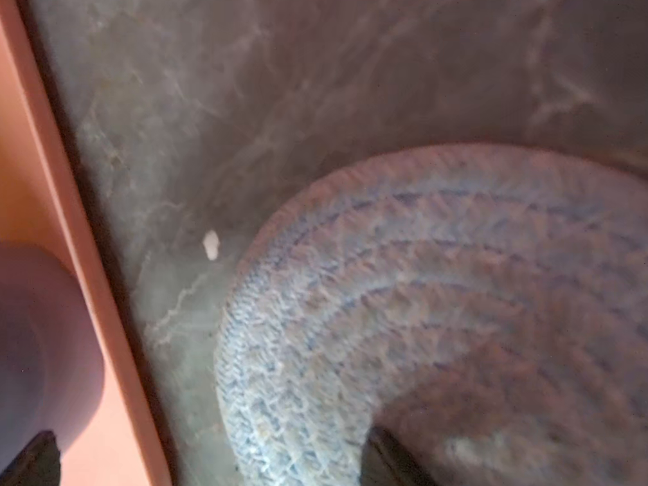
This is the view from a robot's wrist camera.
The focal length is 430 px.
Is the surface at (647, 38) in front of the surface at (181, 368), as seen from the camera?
yep
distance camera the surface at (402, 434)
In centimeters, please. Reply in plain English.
Roughly 10.4 centimeters from the viewpoint.
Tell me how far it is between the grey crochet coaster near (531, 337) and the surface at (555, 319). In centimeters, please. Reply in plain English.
~0.5 centimeters
